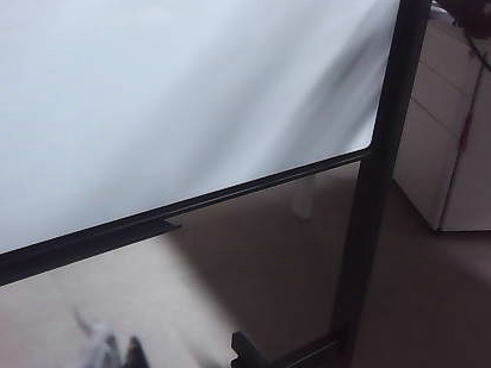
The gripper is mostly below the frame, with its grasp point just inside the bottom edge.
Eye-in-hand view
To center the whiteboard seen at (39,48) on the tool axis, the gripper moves 3.9 inches to the left and 2.5 inches down.
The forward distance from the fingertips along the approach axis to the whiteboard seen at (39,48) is 13.6 inches.
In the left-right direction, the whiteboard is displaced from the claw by 3.9 inches to the left.
